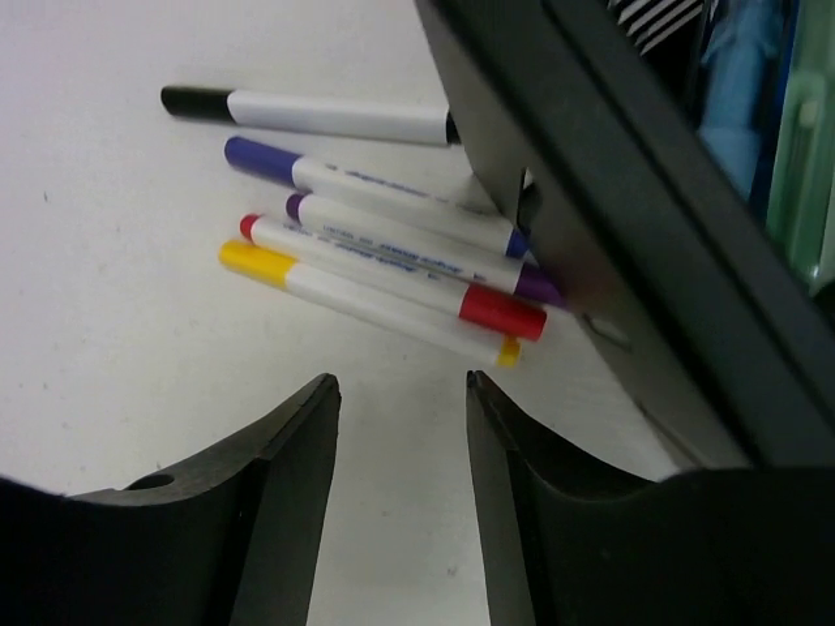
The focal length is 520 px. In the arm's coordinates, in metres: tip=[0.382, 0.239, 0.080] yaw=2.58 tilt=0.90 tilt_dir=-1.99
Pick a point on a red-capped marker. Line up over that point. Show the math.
Red-capped marker: at (479, 305)
Where the gripper would land: (431, 367)
Gap right in the image ≈ 0.020 m
Gap up in the image ≈ 0.023 m
Image right, in the arm's axes = (cos(yaw), sin(yaw)) = (cos(2.58), sin(2.58)) = (-0.846, 0.533)
Image up, in the arm's axes = (-sin(yaw), cos(yaw)) = (-0.533, -0.846)
Move = gap right · image right + gap up · image up = 0.020 · (-0.846, 0.533) + 0.023 · (-0.533, -0.846) = (-0.029, -0.009) m
Target = tip + move = (0.382, 0.239) + (-0.029, -0.009) = (0.353, 0.230) m
Distance to move = √((-0.029)² + (-0.009)²) = 0.030 m
Lined up before moving (within 0.02 m)? 0.030 ≥ 0.02, so no
